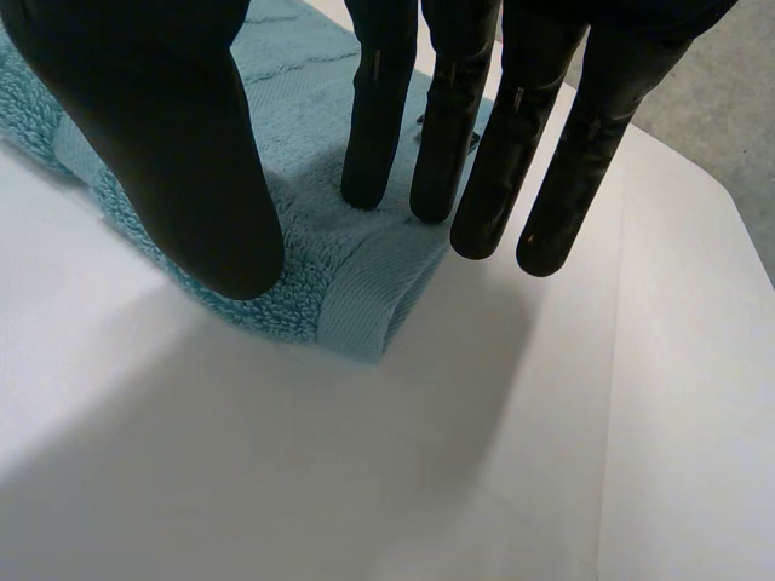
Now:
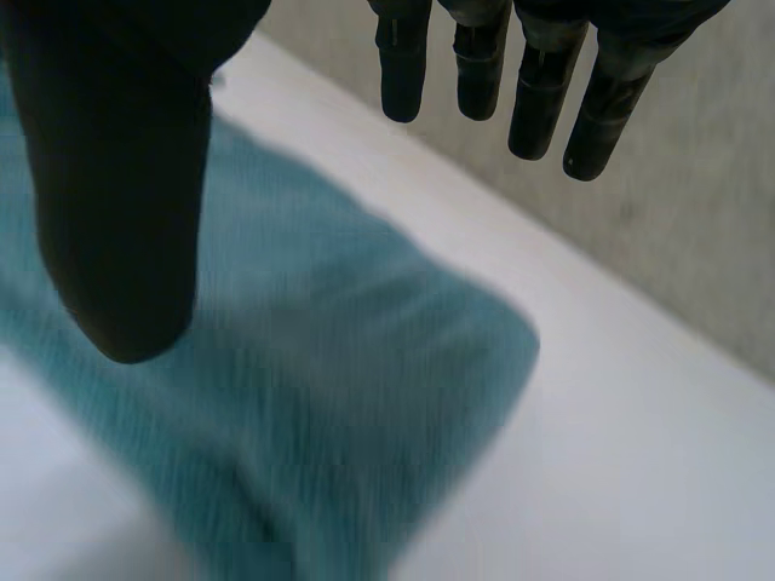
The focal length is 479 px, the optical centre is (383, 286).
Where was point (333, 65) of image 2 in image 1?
out of view
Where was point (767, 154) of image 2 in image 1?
out of view
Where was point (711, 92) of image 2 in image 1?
out of view
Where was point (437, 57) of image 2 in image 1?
out of view
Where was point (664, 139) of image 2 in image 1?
out of view
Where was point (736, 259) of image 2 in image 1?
out of view
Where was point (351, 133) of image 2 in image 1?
out of view
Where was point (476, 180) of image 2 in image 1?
out of view
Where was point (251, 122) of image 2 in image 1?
out of view
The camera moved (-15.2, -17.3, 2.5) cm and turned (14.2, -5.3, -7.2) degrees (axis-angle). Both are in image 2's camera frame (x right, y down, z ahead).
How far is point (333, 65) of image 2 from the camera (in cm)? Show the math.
Match in image 1: out of view, so can't triangulate
Depth by eye: about 73.6 cm
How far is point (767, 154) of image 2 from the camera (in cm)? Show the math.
Match in image 1: out of view, so can't triangulate
Depth by eye: about 48.7 cm
